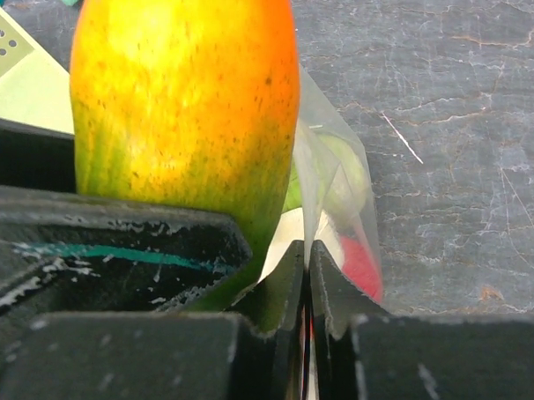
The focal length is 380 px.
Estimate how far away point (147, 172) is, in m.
0.078
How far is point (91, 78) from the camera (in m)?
0.075
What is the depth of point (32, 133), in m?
0.114
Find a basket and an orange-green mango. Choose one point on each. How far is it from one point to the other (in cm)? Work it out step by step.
Basket: at (3, 78), depth ≈ 43.7 cm
Orange-green mango: at (184, 84), depth ≈ 7.4 cm
Difference in the image plane ≈ 35.4 cm
Depth difference = 43.7 − 7.4 = 36.3 cm
Distance = √(difference in the image plane² + depth difference²) = √(35.4² + 36.3²) = 50.7 cm
